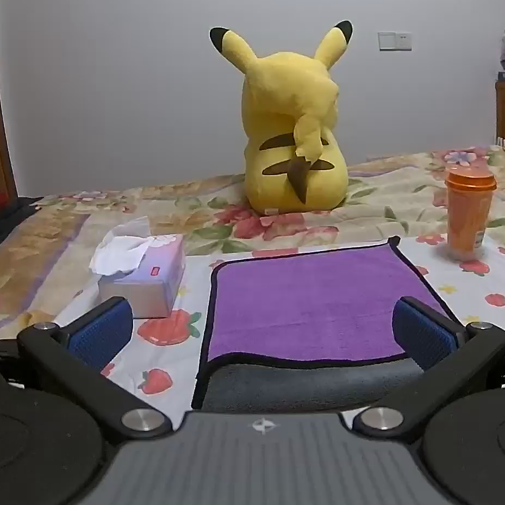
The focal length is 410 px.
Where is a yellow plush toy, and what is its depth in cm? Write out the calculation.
Position in the image: (295, 165)
Edge pixels: (282, 52), (290, 211)
Span in the image = sqrt((290 - 282)^2 + (211 - 52)^2) = 159 px
Actual span ≈ 35.1 cm
Distance from the camera = focal length * actual span / span in the image = 410 * 35.1 / 159 = 90.5 cm
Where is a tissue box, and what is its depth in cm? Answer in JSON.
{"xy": [151, 287], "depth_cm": 48.1}
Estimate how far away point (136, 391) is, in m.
0.36
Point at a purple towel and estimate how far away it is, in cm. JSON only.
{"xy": [305, 310], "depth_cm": 48.7}
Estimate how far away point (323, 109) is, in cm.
81.4
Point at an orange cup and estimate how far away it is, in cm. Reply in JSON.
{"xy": [471, 187], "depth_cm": 53.1}
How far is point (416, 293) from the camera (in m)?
0.50
